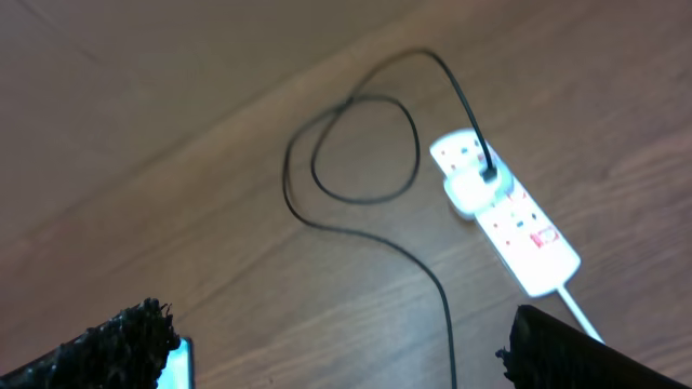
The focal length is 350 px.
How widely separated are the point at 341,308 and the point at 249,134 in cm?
31.7

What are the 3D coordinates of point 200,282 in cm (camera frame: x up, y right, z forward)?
(-12.9, -20.6, 50.6)

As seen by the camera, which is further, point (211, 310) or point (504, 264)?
point (211, 310)

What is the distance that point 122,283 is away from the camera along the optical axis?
54.8 cm

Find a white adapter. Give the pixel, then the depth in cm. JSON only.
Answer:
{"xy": [471, 190], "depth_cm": 37.9}

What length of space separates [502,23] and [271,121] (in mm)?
377

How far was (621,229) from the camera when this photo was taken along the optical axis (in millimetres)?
373

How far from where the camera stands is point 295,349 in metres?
0.432

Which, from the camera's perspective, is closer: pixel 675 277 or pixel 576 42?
pixel 675 277

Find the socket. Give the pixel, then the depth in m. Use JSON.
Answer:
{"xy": [508, 211], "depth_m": 0.389}

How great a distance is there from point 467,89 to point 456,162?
127 mm

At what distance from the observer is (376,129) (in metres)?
0.508

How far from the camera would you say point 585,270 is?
370 mm

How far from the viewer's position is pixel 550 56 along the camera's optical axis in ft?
1.531

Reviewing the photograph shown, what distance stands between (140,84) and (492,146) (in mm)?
497

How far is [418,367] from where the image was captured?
0.385 metres

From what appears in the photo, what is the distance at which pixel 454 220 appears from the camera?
0.429 meters

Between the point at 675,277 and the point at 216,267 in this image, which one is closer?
the point at 675,277

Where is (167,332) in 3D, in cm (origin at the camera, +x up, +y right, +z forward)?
(-3.7, -4.7, 9.3)
